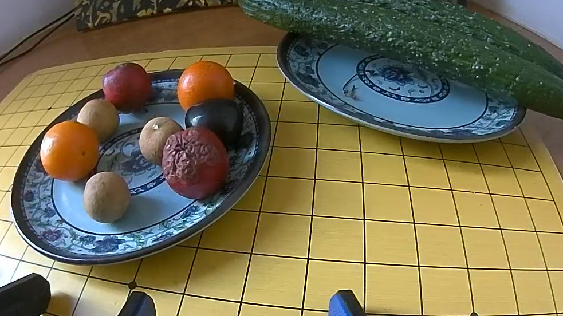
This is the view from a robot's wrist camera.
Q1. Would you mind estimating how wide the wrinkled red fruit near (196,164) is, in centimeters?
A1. 2.8 cm

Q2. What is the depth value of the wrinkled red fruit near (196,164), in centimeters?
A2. 14.3 cm

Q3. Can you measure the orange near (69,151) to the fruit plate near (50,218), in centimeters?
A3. 3.6 cm

